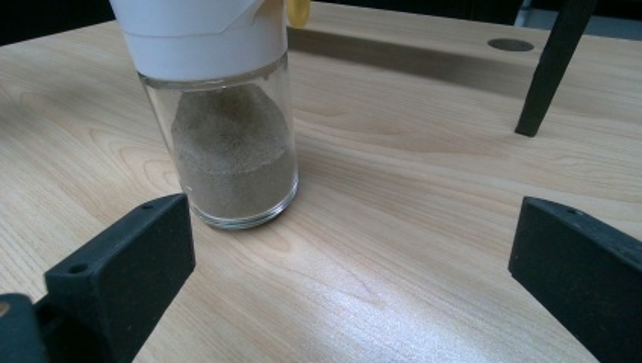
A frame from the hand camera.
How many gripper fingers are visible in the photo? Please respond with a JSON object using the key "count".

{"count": 2}

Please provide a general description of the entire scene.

A clear container with a white upper part, partly filled with a greyish-brown powdery substance, stands on a light wood-grain surface. Two dark gripper fingers are visible at the lower left and lower right. Towards the back are a slender dark leg, a dark round spot on the surface and a small part of something yellow.

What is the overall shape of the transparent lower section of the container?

Cylindrical

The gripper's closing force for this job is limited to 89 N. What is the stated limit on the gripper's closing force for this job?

89 N

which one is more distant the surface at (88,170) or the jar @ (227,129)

The surface at (88,170)

